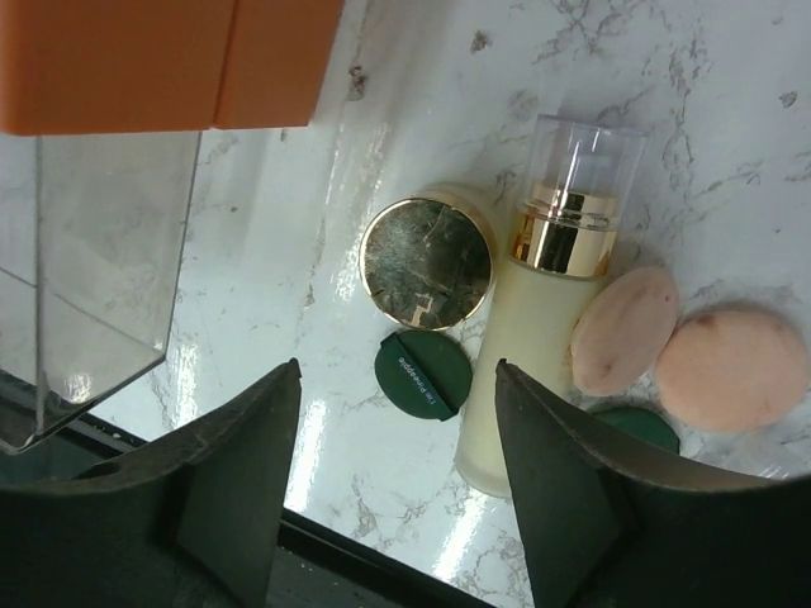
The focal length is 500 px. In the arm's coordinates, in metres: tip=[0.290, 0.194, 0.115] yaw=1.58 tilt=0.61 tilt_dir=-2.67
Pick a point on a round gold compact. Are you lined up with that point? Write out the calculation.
Round gold compact: pixel (428, 250)
Where the gripper would land, going straight down: (440, 312)
Error right in the image ≈ -0.005 m
Error up in the image ≈ 0.026 m
Image right, in the arm's axes = (cos(yaw), sin(yaw)) = (cos(1.58), sin(1.58)) = (-0.009, 1.000)
Image up, in the arm's axes = (-sin(yaw), cos(yaw)) = (-1.000, -0.009)
Move = error right · image right + error up · image up = -0.005 · (-0.009, 1.000) + 0.026 · (-1.000, -0.009) = (-0.026, -0.005) m
New position = tip + move = (0.290, 0.194) + (-0.026, -0.005) = (0.264, 0.189) m
Length of the move = √((-0.026)² + (-0.005)²) = 0.026 m
Lined up (within 0.02 m)? 0.026 ≥ 0.02, so no
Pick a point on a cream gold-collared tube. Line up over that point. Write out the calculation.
Cream gold-collared tube: pixel (581, 167)
Where the gripper would land, going straight down: (440, 312)
Error right in the image ≈ 0.050 m
Error up in the image ≈ 0.057 m
Image right, in the arm's axes = (cos(yaw), sin(yaw)) = (cos(1.58), sin(1.58)) = (-0.009, 1.000)
Image up, in the arm's axes = (-sin(yaw), cos(yaw)) = (-1.000, -0.009)
Move = error right · image right + error up · image up = 0.050 · (-0.009, 1.000) + 0.057 · (-1.000, -0.009) = (-0.057, 0.049) m
New position = tip + move = (0.290, 0.194) + (-0.057, 0.049) = (0.233, 0.243) m
Length of the move = √((-0.057)² + 0.049²) = 0.075 m
Lined up to begin with (within 0.02 m)? 0.075 ≥ 0.02, so no
